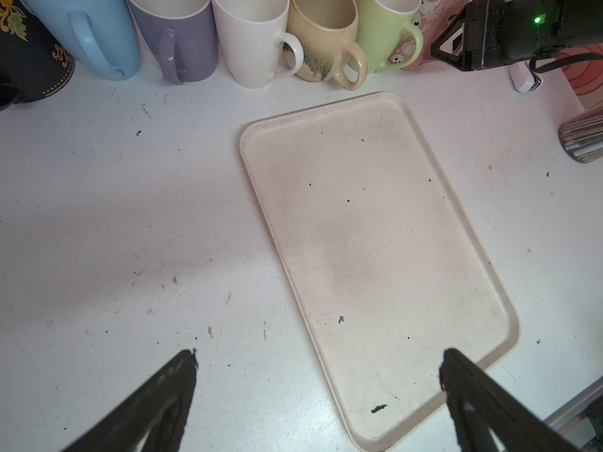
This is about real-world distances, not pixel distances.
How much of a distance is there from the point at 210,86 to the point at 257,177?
138 mm

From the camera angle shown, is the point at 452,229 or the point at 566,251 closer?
the point at 452,229

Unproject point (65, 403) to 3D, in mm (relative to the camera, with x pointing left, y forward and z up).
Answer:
(209, 243, -148)

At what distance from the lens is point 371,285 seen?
1.022 feet

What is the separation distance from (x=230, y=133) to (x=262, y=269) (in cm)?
17.0

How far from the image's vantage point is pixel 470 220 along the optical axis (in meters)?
0.348

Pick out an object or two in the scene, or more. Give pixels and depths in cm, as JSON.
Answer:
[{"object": "tray", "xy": [365, 234], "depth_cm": 32.7}]

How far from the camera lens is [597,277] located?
0.376 metres

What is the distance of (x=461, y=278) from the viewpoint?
33.4 centimetres

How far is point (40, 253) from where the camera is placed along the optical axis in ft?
0.883

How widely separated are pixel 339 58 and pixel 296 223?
20.8cm

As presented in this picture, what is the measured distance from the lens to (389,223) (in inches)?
13.28

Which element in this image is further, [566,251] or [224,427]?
[566,251]

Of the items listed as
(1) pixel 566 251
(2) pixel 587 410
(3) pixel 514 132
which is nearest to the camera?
(2) pixel 587 410

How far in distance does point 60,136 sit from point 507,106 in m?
0.677

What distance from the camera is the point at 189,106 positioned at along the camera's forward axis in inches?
13.20

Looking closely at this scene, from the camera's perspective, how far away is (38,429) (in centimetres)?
23.6

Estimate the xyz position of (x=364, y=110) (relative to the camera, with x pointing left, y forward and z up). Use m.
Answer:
(-0.098, 0.379, 0.166)
